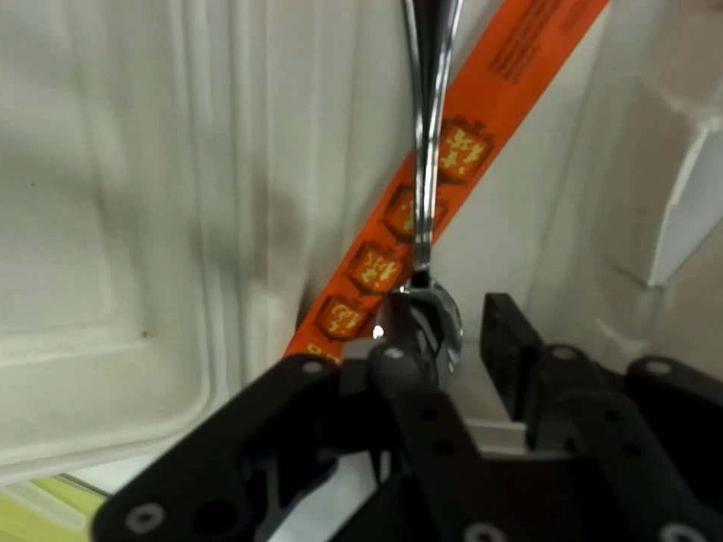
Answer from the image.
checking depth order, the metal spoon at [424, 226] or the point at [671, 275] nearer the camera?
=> The metal spoon at [424, 226] is nearer the lens.
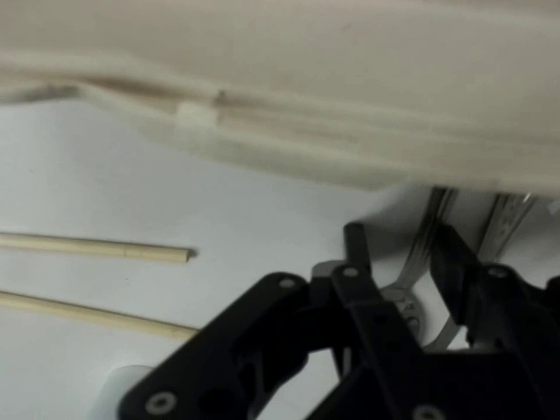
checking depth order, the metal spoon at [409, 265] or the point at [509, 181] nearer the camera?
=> The point at [509, 181] is nearer the lens.
